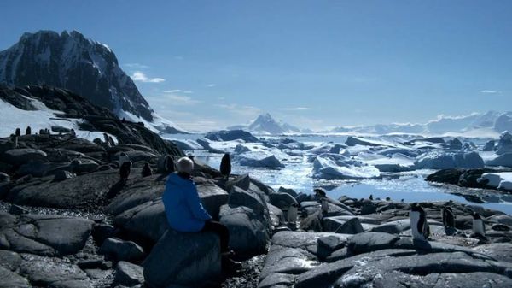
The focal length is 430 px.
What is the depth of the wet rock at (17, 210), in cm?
759.0
